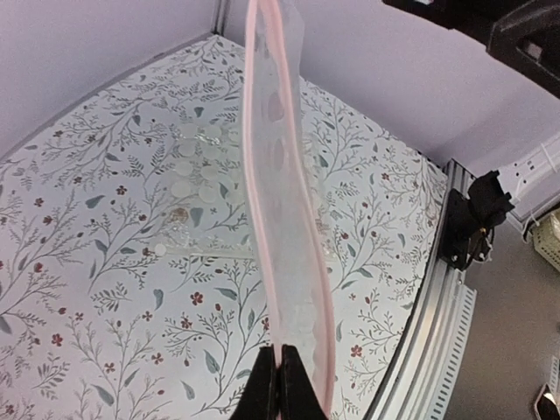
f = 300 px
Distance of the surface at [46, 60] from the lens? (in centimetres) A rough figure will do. 37 centimetres
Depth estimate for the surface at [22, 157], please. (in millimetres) 388 millimetres
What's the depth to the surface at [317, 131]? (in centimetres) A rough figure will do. 58 centimetres
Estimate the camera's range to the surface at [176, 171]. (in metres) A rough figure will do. 0.45 metres
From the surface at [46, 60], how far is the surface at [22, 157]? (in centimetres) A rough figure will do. 18 centimetres
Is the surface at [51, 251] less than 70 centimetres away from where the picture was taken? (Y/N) Y
